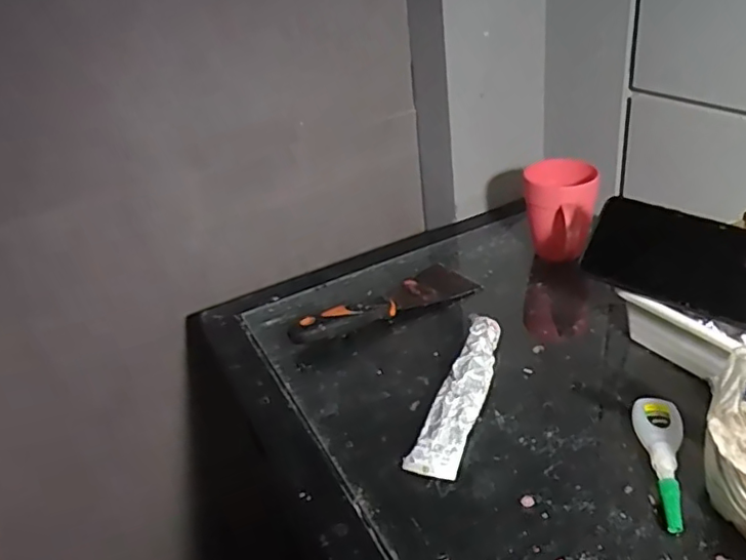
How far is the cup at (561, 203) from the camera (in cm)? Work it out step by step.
Edge pixels: (559, 158), (559, 262)
True span ≈ 11.6 cm
Span in pixels = 262 − 158 = 104 px
Focal length ≈ 610 px
Depth = focal length × true span / span in pixels = 610 × 11.6 / 104 = 68.0 cm
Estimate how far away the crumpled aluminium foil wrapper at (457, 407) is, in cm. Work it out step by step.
Edge pixels: (487, 316), (426, 476)
True span ≈ 14.4 cm
Span in pixels = √((487 − 426)² + (476 − 316)²) = 171 px
Depth = focal length × true span / span in pixels = 610 × 14.4 / 171 = 51.4 cm
